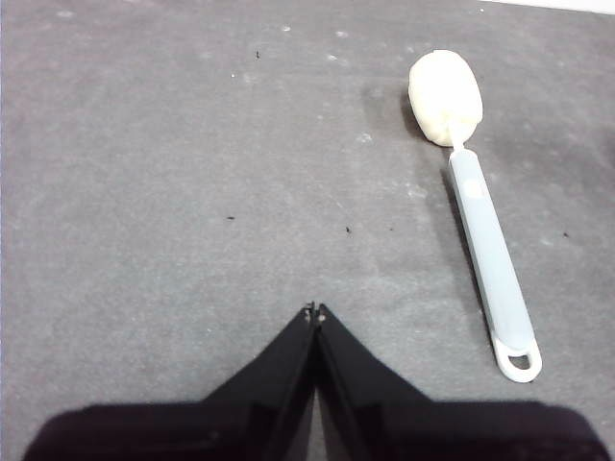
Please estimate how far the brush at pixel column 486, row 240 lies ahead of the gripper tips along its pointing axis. Approx. 114 mm.
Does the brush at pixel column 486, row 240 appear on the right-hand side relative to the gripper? Yep.
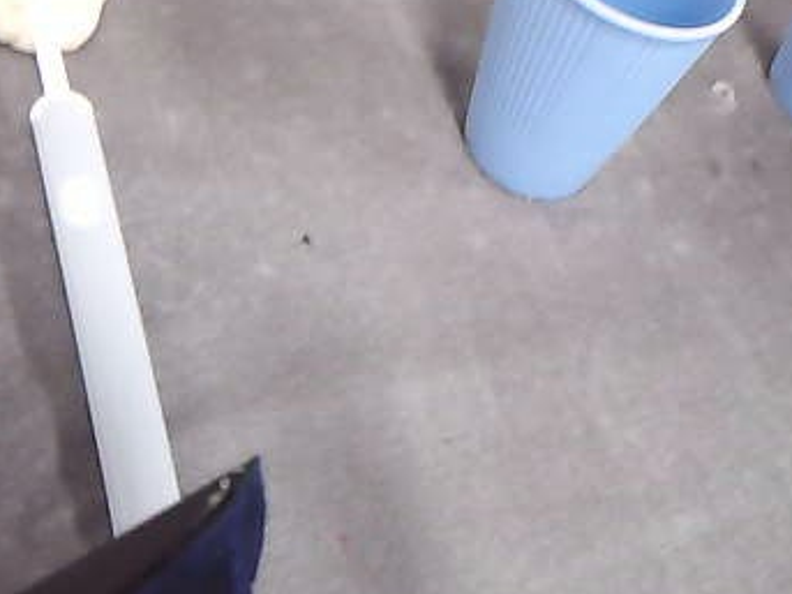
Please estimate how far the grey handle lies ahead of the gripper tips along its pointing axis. Approx. 167 mm.
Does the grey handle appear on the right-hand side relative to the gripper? Nope.
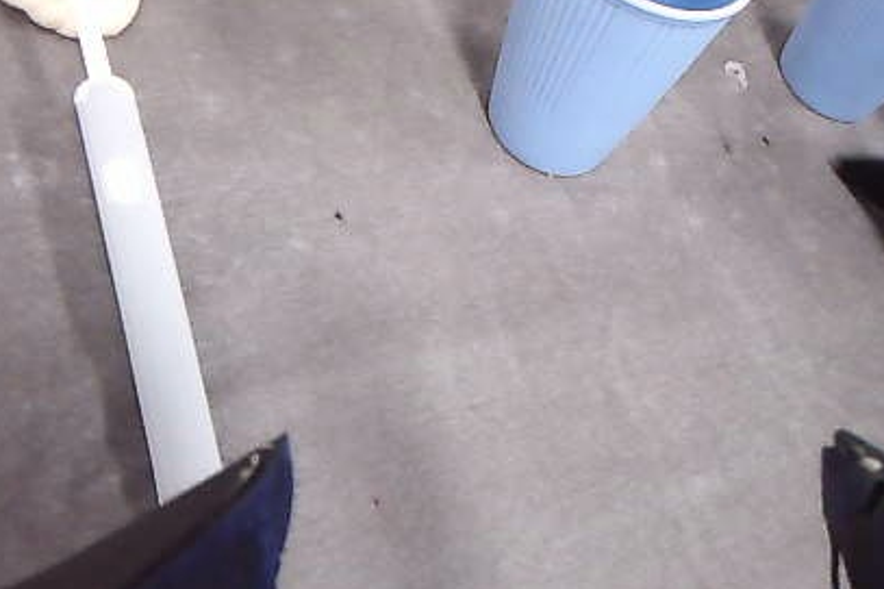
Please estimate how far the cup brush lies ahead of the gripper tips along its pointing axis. Approx. 187 mm.
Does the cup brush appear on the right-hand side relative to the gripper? Nope.
